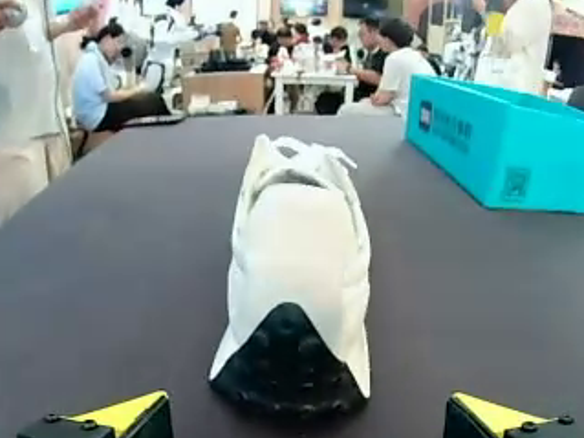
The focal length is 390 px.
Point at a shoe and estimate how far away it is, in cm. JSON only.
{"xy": [293, 270], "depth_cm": 16.2}
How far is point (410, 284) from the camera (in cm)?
31.3
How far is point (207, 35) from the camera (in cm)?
268.7
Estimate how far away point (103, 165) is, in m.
0.58
